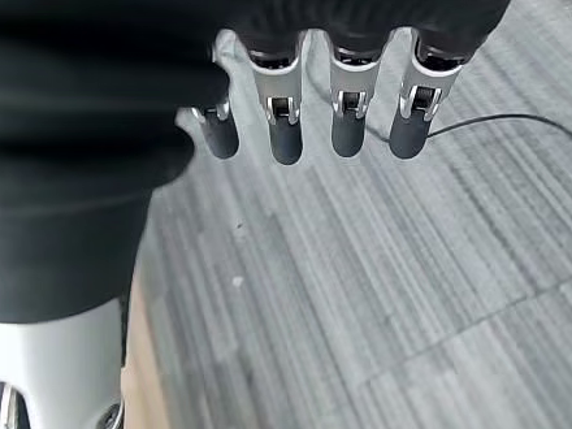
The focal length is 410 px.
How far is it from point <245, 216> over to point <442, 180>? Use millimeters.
429 mm
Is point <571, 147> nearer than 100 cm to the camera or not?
Yes
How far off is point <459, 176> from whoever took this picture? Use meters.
0.65 m
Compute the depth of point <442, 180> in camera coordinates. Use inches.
26 in
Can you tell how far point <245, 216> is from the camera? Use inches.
36 in
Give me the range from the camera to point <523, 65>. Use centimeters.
64 cm
